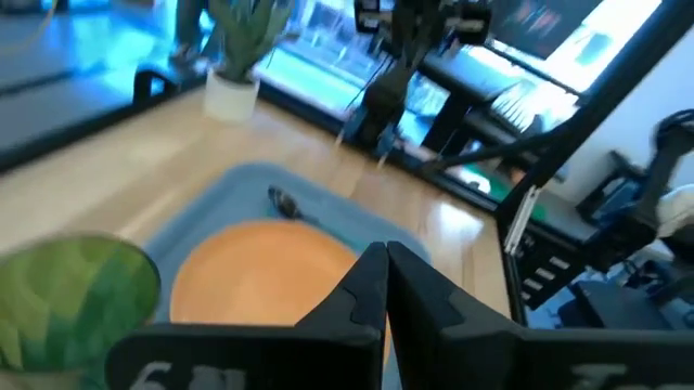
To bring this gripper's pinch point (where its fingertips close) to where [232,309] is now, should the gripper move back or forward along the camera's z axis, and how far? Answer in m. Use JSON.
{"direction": "forward", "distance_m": 0.275}

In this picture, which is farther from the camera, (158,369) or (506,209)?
(506,209)

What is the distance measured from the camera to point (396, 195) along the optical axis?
732 mm

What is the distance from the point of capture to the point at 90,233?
403 millimetres

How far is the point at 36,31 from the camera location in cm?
220.1

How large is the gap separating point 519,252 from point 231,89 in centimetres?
74.8

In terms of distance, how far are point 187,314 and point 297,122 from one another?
0.538 meters

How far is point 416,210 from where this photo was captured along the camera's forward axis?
721 millimetres

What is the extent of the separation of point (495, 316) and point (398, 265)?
29 millimetres

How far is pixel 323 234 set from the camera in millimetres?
505

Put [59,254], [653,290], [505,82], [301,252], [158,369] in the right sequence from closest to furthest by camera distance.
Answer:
[158,369]
[59,254]
[301,252]
[505,82]
[653,290]

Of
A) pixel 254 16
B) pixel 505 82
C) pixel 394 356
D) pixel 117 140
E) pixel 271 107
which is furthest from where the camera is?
pixel 505 82

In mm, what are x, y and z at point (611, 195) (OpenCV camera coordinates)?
(2298, -30, 3059)

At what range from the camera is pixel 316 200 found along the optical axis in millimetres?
613

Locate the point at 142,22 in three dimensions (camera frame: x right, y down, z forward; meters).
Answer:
(-1.700, -1.451, 2.847)

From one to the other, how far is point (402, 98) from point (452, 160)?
183 mm

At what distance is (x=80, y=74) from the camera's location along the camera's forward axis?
6.782ft

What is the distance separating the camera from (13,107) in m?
1.669

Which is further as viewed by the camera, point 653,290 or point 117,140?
point 653,290

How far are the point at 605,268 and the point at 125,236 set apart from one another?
3.229 feet

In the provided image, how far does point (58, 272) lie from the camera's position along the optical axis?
8.44 inches

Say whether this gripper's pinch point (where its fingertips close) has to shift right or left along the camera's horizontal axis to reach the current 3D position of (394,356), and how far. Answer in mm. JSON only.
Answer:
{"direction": "right", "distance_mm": 45}

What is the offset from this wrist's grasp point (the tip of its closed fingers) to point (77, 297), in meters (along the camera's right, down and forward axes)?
(-0.189, 0.046, 0.118)

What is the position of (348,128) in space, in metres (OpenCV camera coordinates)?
(-0.003, -0.163, 0.812)

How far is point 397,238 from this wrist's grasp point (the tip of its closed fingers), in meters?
0.520

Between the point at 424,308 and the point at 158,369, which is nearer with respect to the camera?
the point at 158,369

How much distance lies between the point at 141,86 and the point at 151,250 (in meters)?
0.401
